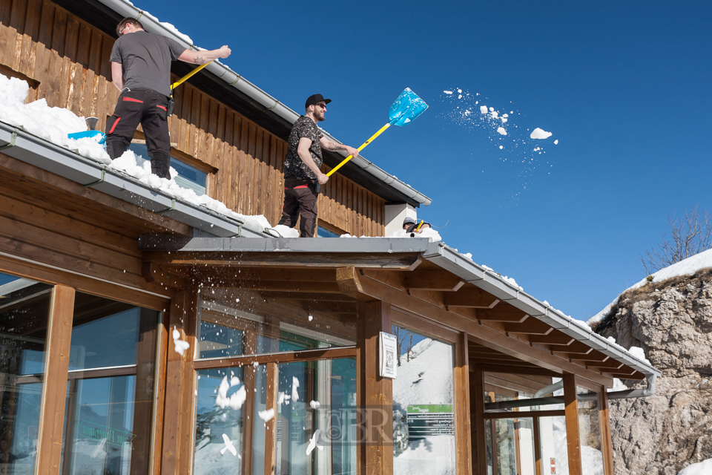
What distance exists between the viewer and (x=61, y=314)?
4461 millimetres

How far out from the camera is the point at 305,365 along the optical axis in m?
5.00

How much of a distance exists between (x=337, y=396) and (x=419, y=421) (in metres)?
0.88

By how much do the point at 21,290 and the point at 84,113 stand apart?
256cm

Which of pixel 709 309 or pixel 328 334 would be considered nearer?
pixel 328 334

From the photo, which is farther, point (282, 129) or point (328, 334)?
point (282, 129)

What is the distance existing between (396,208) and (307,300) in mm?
6675

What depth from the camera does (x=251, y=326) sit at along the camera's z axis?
5.27m

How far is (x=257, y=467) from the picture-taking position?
5.06 metres

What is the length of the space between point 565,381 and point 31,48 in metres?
7.61

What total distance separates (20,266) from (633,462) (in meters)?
15.0

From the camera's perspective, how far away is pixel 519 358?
770 centimetres

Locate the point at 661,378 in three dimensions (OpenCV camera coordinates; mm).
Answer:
(7388, 3402, 15656)

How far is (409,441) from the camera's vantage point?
5.14 m

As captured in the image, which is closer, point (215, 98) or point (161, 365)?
point (161, 365)

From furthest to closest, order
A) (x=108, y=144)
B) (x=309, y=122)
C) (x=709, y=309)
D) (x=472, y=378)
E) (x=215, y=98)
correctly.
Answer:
(x=709, y=309) → (x=472, y=378) → (x=215, y=98) → (x=309, y=122) → (x=108, y=144)

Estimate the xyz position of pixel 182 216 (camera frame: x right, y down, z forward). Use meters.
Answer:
(-1.18, -0.14, 4.37)

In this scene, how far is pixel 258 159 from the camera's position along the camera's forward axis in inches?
335

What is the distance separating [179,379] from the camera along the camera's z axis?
207 inches

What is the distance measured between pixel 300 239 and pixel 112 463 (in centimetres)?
215

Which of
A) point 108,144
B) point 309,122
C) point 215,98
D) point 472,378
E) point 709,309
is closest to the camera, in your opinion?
point 108,144

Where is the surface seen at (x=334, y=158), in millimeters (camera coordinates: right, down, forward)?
(-325, -1216, 9953)

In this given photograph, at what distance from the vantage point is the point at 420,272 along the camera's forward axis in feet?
16.7
